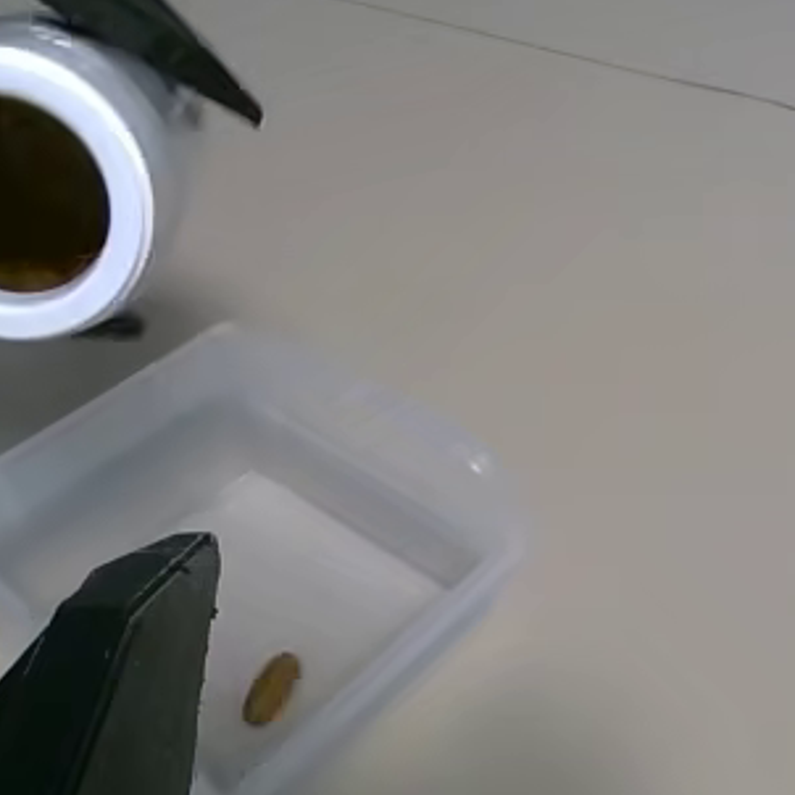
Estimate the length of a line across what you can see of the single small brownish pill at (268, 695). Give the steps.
Real size ≈ 1.9 cm
Endpoints: (254, 726), (290, 653)
Size in pixels = √((290 − 254)² + (726 − 653)²) = 81 px
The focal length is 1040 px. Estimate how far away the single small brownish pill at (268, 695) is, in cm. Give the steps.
Depth = focal length × real size ÷ size in pixels = 1040 × 1.9 ÷ 81 = 24.4 cm
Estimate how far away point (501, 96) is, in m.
0.471
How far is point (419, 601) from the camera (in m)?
0.266
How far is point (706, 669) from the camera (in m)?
0.243
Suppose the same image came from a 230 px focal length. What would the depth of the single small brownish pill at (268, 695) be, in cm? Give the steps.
Depth = focal length × real size ÷ size in pixels = 230 × 1.9 ÷ 81 = 5.4 cm
